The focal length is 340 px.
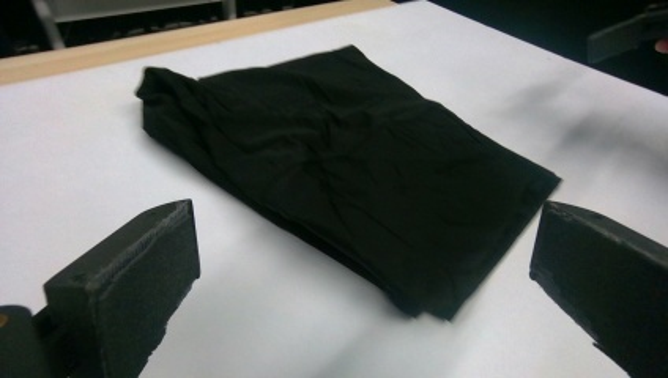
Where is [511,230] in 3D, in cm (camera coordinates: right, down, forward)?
(11.6, 2.7, 22.4)

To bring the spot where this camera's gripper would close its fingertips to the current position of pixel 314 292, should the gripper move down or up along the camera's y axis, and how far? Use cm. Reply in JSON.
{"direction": "down", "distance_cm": 4.6}

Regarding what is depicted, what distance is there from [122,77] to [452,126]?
292 mm

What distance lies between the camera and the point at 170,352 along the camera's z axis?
150 mm

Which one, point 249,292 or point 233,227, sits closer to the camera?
point 249,292

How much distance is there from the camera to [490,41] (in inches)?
19.02

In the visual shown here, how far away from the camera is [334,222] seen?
179mm

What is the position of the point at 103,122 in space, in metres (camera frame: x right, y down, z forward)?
(-0.173, -0.050, 0.254)

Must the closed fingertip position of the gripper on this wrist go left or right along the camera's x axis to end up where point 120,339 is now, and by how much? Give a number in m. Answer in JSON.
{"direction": "left", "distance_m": 0.047}

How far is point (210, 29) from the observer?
44.4 centimetres

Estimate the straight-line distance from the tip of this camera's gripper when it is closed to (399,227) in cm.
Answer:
8.5

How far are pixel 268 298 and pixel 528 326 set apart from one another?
13.7 centimetres

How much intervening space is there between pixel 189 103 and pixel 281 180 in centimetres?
9.7

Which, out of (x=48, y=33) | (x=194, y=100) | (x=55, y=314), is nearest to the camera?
(x=55, y=314)

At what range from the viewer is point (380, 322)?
0.567 feet

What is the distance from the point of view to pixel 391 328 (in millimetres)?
171

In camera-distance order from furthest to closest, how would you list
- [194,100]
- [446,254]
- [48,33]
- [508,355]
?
1. [48,33]
2. [194,100]
3. [446,254]
4. [508,355]

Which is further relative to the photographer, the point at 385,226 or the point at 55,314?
the point at 385,226

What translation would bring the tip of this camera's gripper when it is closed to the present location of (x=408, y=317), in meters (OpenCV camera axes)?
(0.029, 0.059, 0.062)

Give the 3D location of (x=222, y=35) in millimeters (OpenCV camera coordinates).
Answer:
(-143, -198, 437)

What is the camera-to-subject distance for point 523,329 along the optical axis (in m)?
0.178

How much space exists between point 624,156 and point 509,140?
11.1 centimetres

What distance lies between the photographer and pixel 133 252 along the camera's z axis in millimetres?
62

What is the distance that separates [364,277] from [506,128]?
0.737 feet

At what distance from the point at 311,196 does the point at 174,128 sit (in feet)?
0.376

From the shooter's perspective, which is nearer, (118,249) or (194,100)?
(118,249)

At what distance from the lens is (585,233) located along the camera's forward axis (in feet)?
0.242
